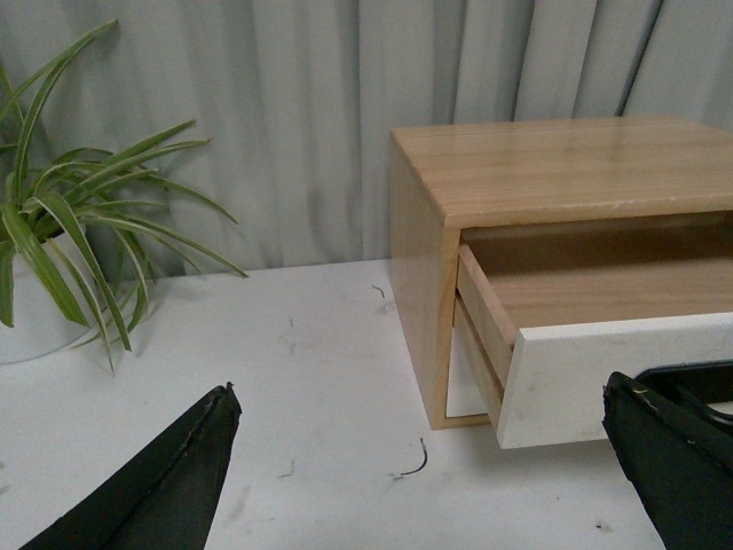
**Question:** Under 20 inches from the camera, the spot at pixel [477, 203]?
**Answer:** Yes.

**Question:** If I'm looking through this camera, how far away is the spot at pixel [601, 69]?
**Answer:** Approx. 21.7 inches.

**Question:** Which is the more faraway one, the spot at pixel [486, 185] or the spot at pixel [94, 261]?
**Answer:** The spot at pixel [94, 261].

**Question:** Quick one: depth of the spot at pixel [432, 503]?
**Answer:** Approx. 13.7 inches.

**Question:** How far away from the viewer does the spot at pixel [336, 463] sit?
**Answer:** Approx. 15.1 inches.

**Question:** How far away from the viewer does the spot at pixel [325, 482] sit?
**Answer:** Approx. 14.4 inches.

